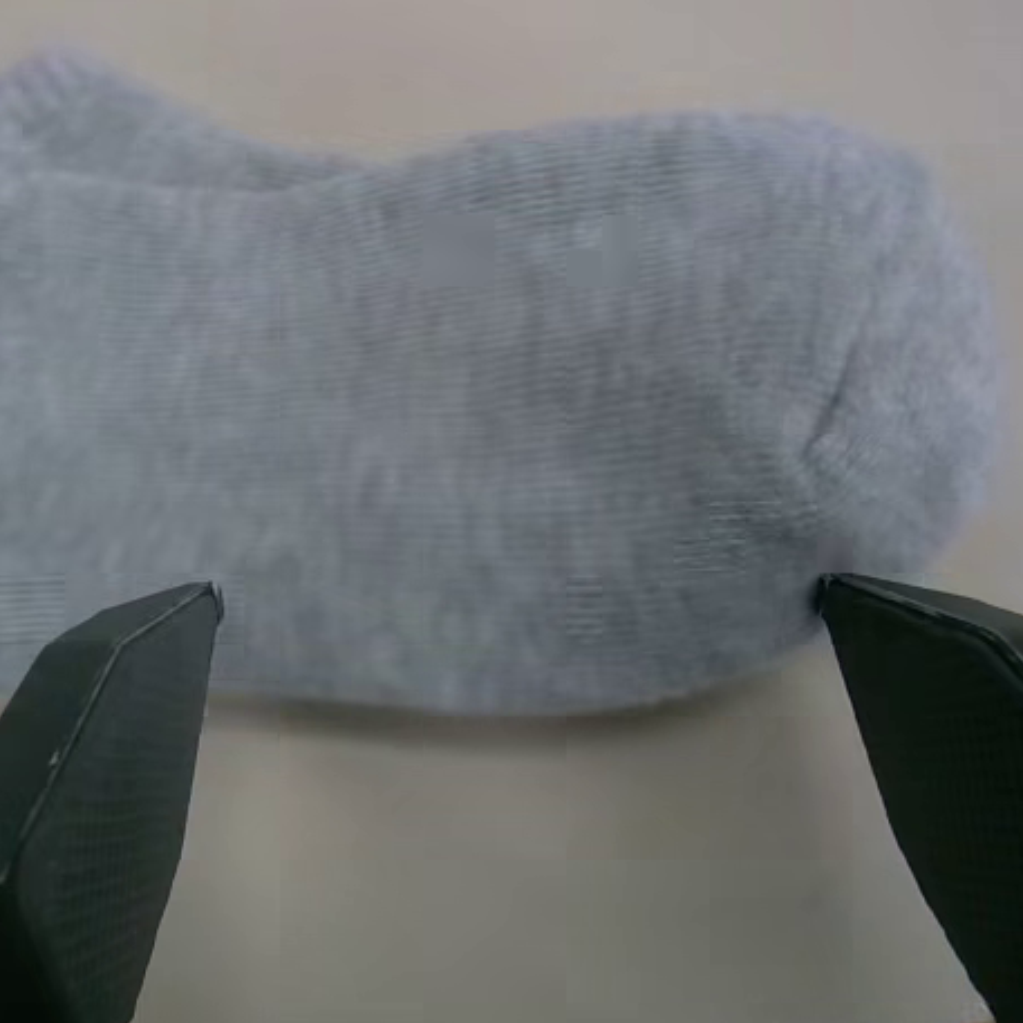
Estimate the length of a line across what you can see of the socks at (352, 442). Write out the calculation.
Actual size ~ 6.9 cm
Endpoints: (352, 164), (352, 701)
Size in the image = 701 - 164 = 537 px
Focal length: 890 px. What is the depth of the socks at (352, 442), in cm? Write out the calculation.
Depth = focal length * actual size / size in the image = 890 * 6.9 / 537 = 11.4 cm
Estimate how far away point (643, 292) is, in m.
0.096
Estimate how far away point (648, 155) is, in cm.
9.9
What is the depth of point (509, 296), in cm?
10.3
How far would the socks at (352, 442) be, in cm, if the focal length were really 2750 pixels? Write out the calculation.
Depth = focal length * actual size / size in the image = 2750 * 6.9 / 537 = 35.3 cm
